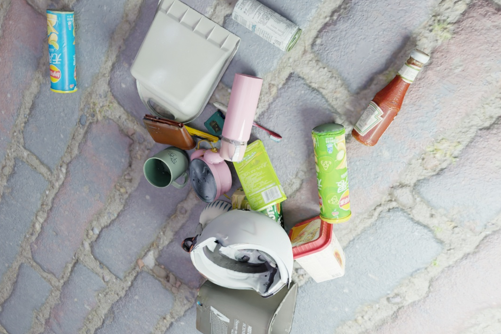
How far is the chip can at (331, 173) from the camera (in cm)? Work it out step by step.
Opposite edges: (327, 123), (335, 223)
Physical size across the line of sight ≈ 22.5 cm
Apparent size = √((335 − 327)² + (223 − 123)²) = 100 px
Focal length ≈ 430 px
Depth = focal length × physical size ÷ apparent size = 430 × 22.5 ÷ 100 = 96.8 cm
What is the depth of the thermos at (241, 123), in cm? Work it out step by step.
Opposite edges: (249, 75), (229, 161)
Physical size across the line of sight ≈ 20.2 cm
Apparent size = √((249 − 229)² + (161 − 75)²) = 88 px
Depth = focal length × physical size ÷ apparent size = 430 × 20.2 ÷ 88 = 98.7 cm
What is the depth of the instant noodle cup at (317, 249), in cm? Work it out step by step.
Opposite edges: (304, 220), (329, 280)
Physical size across the line of sight ≈ 15.4 cm
Apparent size = √((329 − 304)² + (280 − 220)²) = 65 px
Depth = focal length × physical size ÷ apparent size = 430 × 15.4 ÷ 65 = 101.9 cm
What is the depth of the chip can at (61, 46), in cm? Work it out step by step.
Opposite edges: (60, 10), (63, 93)
Physical size across the line of sight ≈ 22.0 cm
Apparent size = √((63 − 60)² + (93 − 10)²) = 83 px
Depth = focal length × physical size ÷ apparent size = 430 × 22.0 ÷ 83 = 114.0 cm
